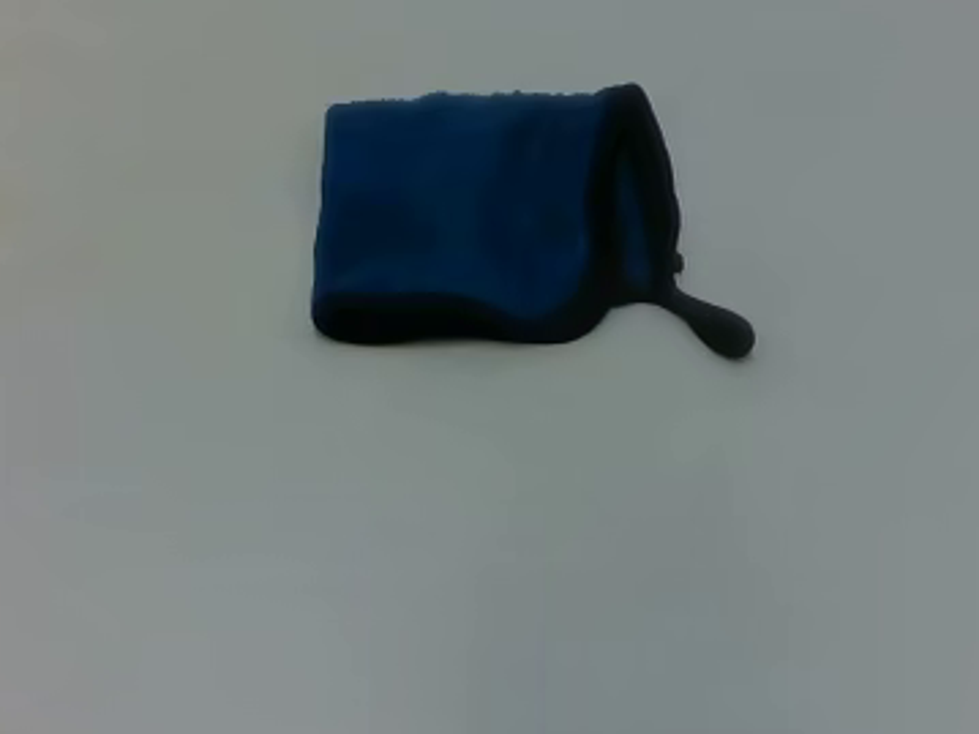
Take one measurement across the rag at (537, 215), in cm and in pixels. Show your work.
Physical size ≈ 12.5 cm
Edge pixels: (321, 206), (678, 222)
Size in the image = √((678 - 321)² + (222 - 206)²) = 357 px
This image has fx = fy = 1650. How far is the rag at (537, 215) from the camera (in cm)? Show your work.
Distance = focal length × physical size / size in the image = 1650 × 12.5 / 357 = 57.8 cm
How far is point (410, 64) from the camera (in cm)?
63.9
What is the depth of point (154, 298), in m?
0.577
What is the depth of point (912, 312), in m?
0.568
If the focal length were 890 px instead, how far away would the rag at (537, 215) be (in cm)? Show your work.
Distance = focal length × physical size / size in the image = 890 × 12.5 / 357 = 31.2 cm
